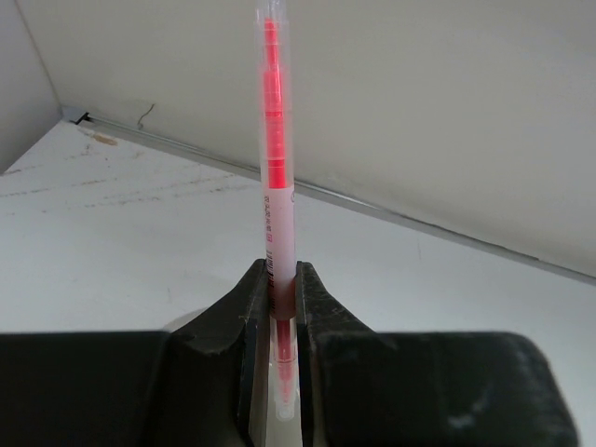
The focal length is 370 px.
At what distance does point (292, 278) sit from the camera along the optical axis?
12.2cm

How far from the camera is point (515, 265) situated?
432 mm

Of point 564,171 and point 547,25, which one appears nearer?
point 547,25

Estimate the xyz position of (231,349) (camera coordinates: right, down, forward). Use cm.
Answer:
(-1.2, 2.1, 6.4)

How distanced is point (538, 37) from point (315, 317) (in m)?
0.316

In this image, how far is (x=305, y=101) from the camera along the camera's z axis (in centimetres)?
37.5

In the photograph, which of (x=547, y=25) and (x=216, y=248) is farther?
(x=216, y=248)

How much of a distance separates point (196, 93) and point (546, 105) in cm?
34.4

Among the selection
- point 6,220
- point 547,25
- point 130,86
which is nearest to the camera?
point 547,25

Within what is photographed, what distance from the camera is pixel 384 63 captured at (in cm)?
32.6

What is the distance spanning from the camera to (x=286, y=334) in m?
0.130

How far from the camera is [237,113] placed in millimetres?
406

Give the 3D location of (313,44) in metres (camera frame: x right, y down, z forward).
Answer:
(0.011, -0.167, 0.327)

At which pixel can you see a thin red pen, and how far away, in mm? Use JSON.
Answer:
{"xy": [277, 168], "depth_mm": 108}

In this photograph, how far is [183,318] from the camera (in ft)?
1.026

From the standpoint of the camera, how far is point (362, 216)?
1.401ft

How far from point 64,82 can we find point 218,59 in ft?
0.689

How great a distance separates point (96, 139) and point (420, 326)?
40.7cm
